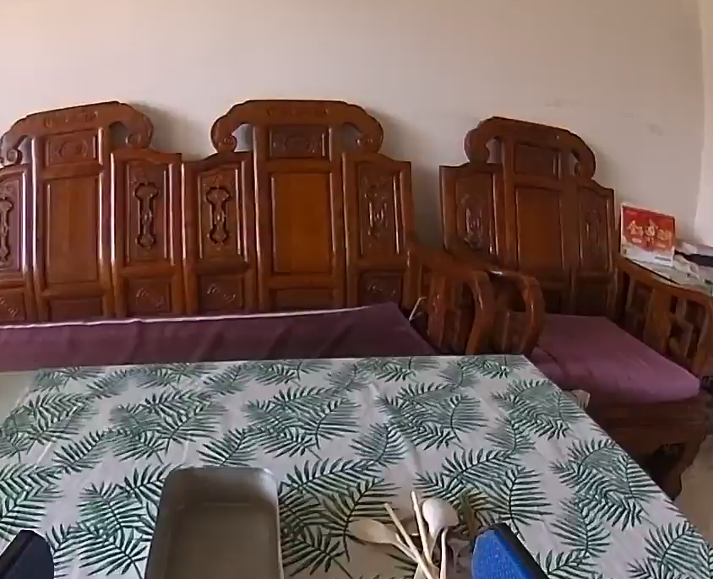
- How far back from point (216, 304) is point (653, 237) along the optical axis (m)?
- about 0.27 meters
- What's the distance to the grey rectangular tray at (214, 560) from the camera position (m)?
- about 0.45 meters
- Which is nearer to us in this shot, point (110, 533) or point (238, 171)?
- point (110, 533)
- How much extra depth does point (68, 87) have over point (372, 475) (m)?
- about 0.77 meters
